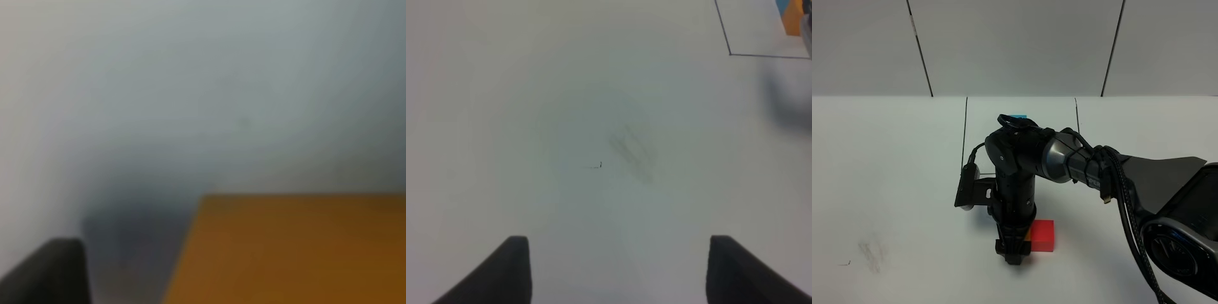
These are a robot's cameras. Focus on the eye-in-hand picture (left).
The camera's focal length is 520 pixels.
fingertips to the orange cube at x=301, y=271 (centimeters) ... 2.0
